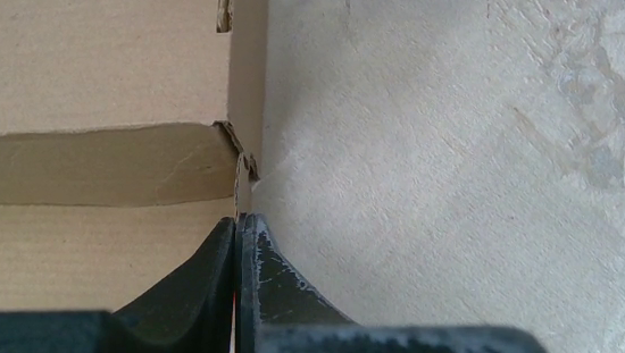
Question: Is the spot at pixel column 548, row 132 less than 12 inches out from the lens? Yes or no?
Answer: yes

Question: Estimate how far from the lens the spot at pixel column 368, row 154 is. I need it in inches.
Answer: 7.2

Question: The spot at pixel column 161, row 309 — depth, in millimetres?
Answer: 78

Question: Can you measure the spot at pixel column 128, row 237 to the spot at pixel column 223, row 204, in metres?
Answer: 0.037

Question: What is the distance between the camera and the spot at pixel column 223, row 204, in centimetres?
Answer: 17.6

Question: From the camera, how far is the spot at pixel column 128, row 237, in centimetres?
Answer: 17.4

